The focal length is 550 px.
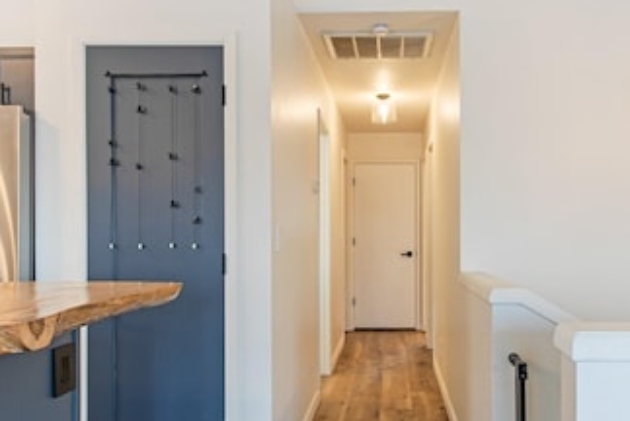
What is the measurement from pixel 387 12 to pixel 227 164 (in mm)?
1261

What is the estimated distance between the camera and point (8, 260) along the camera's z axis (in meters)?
2.53

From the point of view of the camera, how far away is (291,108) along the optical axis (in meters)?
2.94

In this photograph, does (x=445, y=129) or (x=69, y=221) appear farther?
(x=445, y=129)

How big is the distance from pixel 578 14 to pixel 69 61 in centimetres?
246

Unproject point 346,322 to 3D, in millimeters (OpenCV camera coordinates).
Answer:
(391, 1313, 6351)

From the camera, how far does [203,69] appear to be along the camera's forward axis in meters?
2.54

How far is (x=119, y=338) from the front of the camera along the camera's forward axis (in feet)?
8.27

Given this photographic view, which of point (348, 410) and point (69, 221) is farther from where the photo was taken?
point (348, 410)

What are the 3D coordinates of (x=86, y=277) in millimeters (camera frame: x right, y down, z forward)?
(-968, 302, 2544)

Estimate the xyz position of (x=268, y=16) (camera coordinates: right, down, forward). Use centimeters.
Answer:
(-18, -83, 250)

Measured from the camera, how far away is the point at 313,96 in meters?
3.69

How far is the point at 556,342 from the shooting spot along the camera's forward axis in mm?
1170

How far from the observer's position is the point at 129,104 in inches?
101

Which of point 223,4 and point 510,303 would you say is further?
point 223,4

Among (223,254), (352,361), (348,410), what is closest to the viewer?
(223,254)

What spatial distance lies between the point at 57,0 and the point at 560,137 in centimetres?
244

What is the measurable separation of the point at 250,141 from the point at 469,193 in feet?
3.83

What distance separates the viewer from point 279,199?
267 cm

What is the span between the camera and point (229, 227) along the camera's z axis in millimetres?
2467

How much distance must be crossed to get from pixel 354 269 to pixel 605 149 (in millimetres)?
4071

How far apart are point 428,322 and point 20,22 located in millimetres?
4147

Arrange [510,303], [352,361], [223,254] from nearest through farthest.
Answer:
[510,303]
[223,254]
[352,361]
